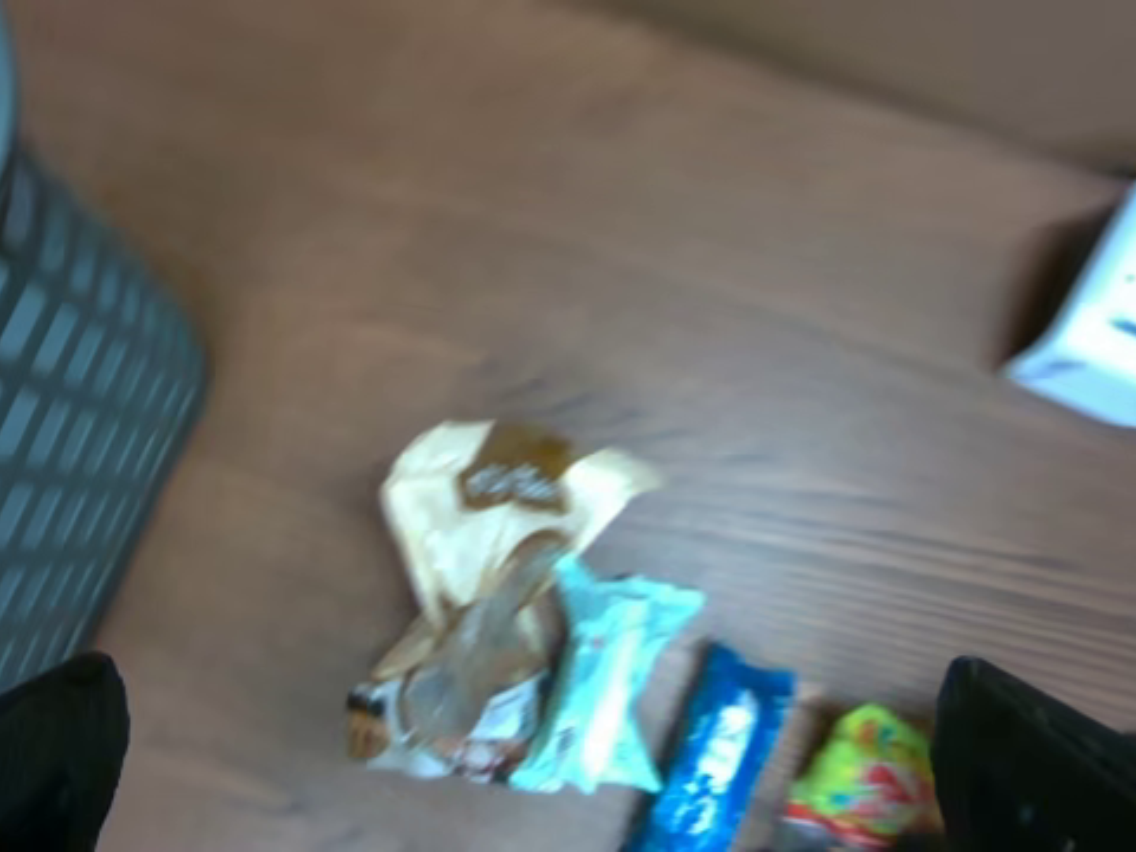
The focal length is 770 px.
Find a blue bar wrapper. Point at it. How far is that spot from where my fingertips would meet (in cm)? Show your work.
Where the fingertips would meet: pixel (514, 702), depth ≈ 9.5 cm
Blue bar wrapper: pixel (741, 699), depth ≈ 41.1 cm
Ahead = object depth - fingertip depth = 41.1 - 9.5 = 31.6 cm
Right of the fingertips ≈ 11.9 cm
Down from the fingertips ≈ 11.0 cm
Straight-line distance = √(ahead² + right² + down²) = √(31.6² + 11.9² + 11.0²) = 35.5 cm
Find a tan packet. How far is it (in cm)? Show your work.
Location: (495, 498)
Opposite edges: (382, 765), (547, 432)
Apparent size = √((547 - 382)² + (765 - 432)²) = 372 px
True size ≈ 18.3 cm
Distance from the camera = focal length × true size / apparent size = 770 × 18.3 / 372 = 37.9 cm
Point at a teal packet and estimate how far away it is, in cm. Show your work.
Location: (625, 614)
Opposite edges: (580, 788), (630, 579)
Apparent size = √((630 - 580)² + (788 - 579)²) = 215 px
True size ≈ 11.2 cm
Distance from the camera = focal length × true size / apparent size = 770 × 11.2 / 215 = 40.1 cm
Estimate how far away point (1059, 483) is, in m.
0.463
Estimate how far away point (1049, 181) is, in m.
0.496
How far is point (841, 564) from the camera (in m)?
0.457
